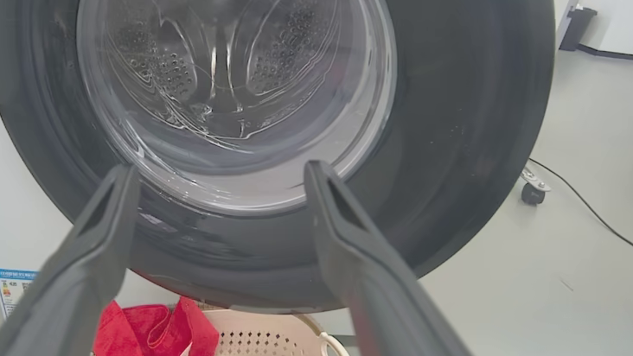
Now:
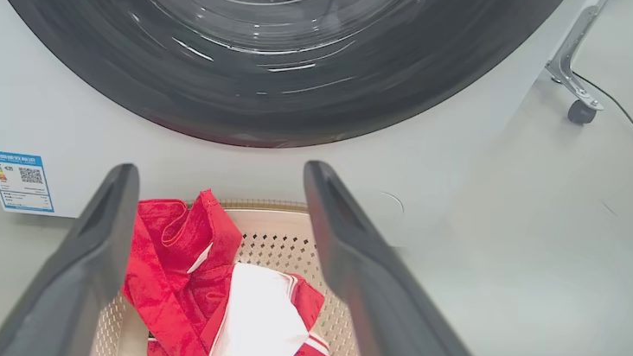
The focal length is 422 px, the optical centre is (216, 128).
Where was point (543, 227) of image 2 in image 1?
[505, 307]
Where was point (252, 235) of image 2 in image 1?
[230, 333]
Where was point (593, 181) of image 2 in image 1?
[549, 259]
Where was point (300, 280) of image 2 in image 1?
out of view
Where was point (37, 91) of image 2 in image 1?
[40, 216]
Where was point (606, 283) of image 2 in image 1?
out of view
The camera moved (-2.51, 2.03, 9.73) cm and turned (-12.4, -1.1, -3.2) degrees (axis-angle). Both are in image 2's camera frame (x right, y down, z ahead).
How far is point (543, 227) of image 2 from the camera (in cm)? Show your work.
In image 1: (505, 307)
Lens distortion: too large to triangulate
Depth by eye: about 67.1 cm
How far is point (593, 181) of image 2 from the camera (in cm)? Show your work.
In image 1: (549, 259)
Lens distortion: too large to triangulate
Depth by eye: about 76.9 cm
